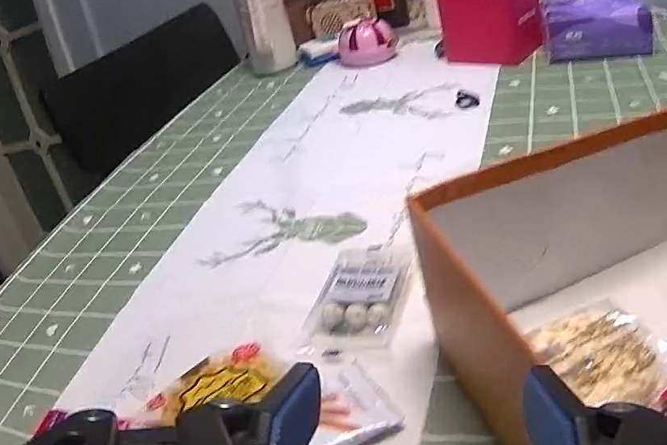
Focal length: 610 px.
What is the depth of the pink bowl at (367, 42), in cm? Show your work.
Physical size ≈ 8.9 cm
Edge pixels: (338, 43), (396, 43)
Size in the image = 396 − 338 = 58 px
Distance from the camera = focal length × physical size / size in the image = 610 × 8.9 / 58 = 93.6 cm
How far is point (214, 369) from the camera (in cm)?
37.2
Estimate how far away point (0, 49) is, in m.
1.44
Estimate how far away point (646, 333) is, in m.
0.34
